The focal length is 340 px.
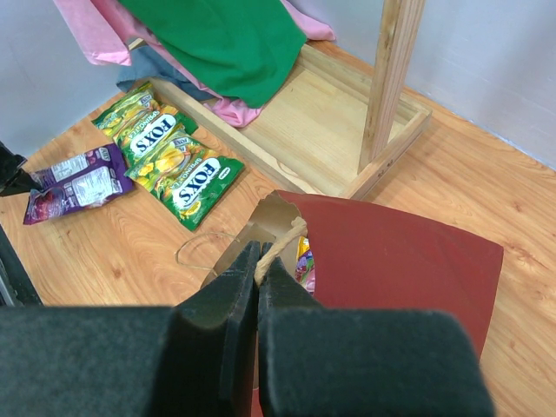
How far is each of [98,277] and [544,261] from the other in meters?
0.65

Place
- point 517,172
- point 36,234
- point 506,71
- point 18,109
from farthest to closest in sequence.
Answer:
1. point 18,109
2. point 36,234
3. point 517,172
4. point 506,71

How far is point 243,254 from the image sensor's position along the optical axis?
0.13m

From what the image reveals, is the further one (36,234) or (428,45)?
(36,234)

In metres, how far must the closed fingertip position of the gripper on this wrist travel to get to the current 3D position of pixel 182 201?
0.42

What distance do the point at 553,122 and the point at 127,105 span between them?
0.70m

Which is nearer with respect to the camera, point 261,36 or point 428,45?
point 428,45

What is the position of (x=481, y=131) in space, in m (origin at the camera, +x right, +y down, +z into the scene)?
(0.341, -0.123, 0.553)

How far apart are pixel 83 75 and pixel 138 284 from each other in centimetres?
46.4

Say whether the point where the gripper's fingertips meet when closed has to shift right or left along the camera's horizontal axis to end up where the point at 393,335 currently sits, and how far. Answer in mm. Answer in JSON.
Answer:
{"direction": "right", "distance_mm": 18}

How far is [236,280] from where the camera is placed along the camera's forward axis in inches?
3.89

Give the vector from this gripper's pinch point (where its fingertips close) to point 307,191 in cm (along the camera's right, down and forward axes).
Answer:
(5.2, -4.1, 33.9)

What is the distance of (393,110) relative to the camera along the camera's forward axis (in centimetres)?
43.4

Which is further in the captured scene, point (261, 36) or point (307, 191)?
point (261, 36)

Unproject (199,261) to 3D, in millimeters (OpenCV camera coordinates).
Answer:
(-117, 86, 520)

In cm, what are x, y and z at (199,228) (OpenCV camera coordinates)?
(-12.2, 3.6, 54.5)

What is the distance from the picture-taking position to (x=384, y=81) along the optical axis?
1.159ft

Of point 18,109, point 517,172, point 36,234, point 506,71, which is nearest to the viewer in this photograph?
point 506,71

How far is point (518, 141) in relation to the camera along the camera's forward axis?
1.713 ft

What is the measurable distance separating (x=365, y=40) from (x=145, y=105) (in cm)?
43.1

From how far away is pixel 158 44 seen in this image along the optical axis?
1.760ft

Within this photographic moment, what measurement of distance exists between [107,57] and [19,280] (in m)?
0.39

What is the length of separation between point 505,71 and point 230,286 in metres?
0.54

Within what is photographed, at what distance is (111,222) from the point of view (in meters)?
0.57

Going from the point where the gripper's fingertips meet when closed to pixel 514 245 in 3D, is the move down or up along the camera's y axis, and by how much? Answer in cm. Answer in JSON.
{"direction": "down", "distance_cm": 3.5}

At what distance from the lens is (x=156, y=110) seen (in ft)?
2.07

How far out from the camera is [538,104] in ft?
1.51
